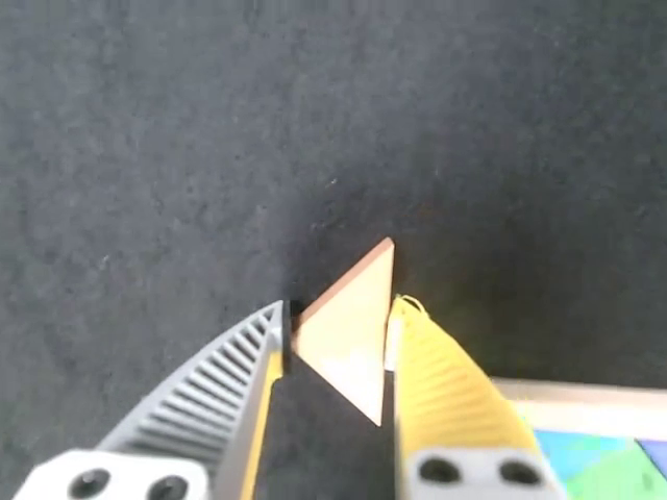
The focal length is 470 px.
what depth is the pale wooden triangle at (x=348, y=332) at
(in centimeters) 11.7
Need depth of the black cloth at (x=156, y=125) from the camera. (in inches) 3.9
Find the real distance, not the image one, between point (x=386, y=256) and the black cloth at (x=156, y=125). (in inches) 2.3
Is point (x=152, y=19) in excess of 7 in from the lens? No.
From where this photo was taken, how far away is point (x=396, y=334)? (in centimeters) 11.5
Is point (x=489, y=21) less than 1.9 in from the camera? No.
